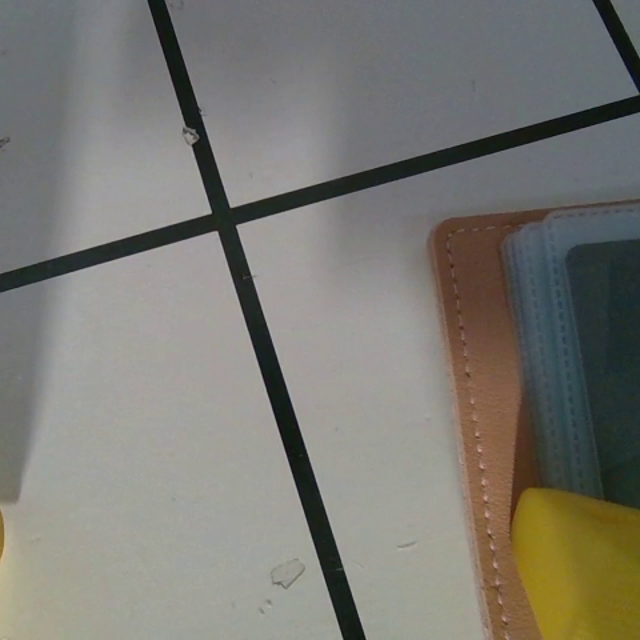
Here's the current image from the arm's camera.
Current distance from fingertips to the dark grey ViP card at [622, 280]? Measure in cm. Tell me briefly.
=> The fingertips are 8.0cm from the dark grey ViP card at [622, 280].
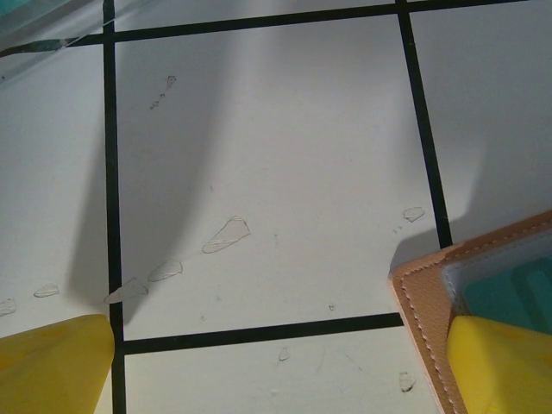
Current distance from fingertips to the tan card holder at [417, 282]? Measure in cm. Tell me briefly.
=> The fingertips are 4.2cm from the tan card holder at [417, 282].
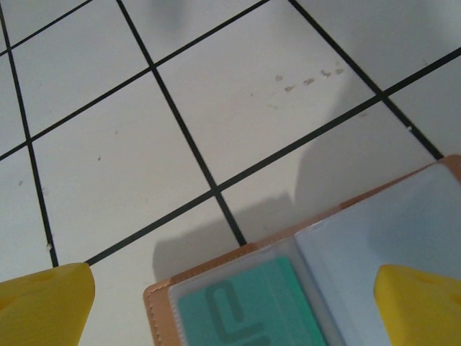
Current distance from fingertips to the teal card at [256, 308]? Measure in cm. Tell me briefly.
=> The fingertips are 3.6cm from the teal card at [256, 308].
